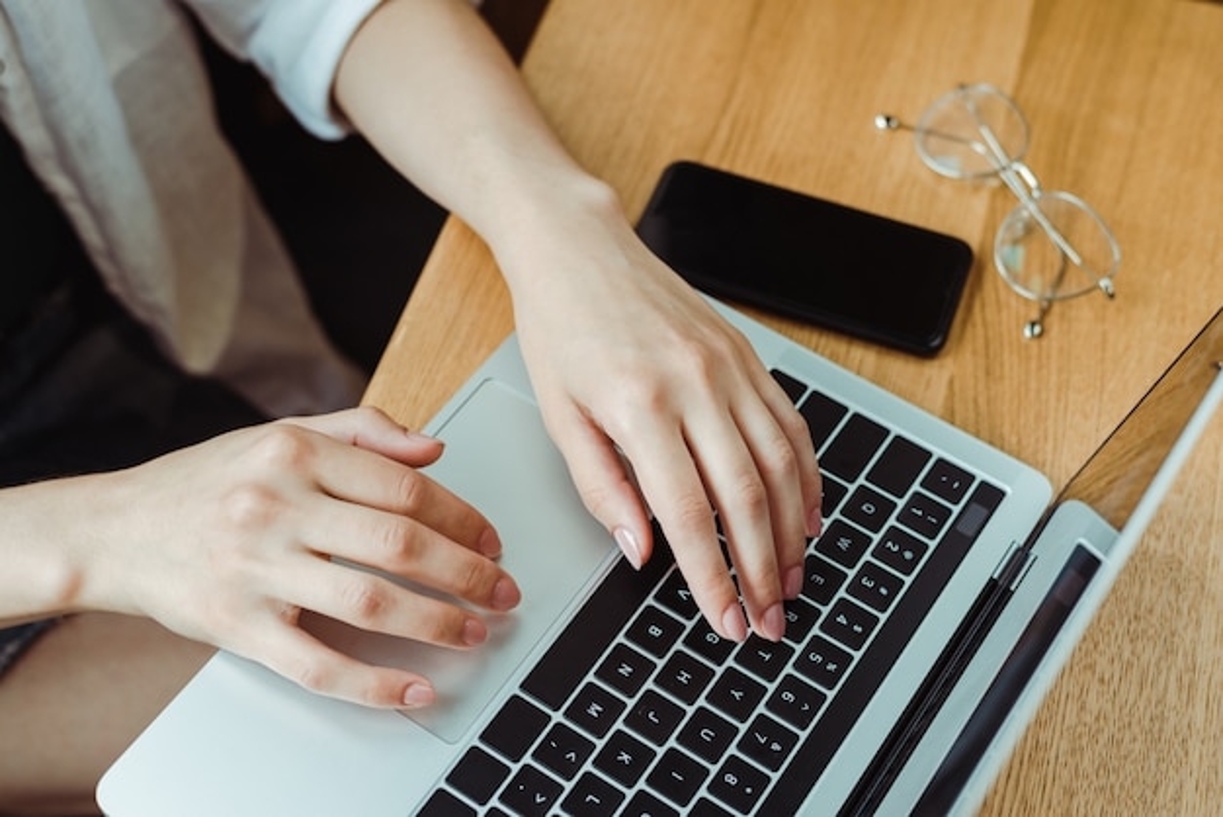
Q1. Find the distance between the smartphone and the camera. Give it in mm. Number only.
A1. 801

Q2. Which is more close to camera, the spot at pixel x=256, y=653 or the eyeglass frame?
A2. spot at pixel x=256, y=653

Q3. Would you say the spot at pixel x=969, y=616 lies more than 400 millimeters from where the camera is?
A3. Yes

Q4. How far away from the viewer does the spot at pixel x=1014, y=241 sit? Give it in mm. Number only.
A4. 815

Q5. Could you estimate how far the spot at pixel x=905, y=344 is from the camera? Give it in mm. Number only.
A5. 784

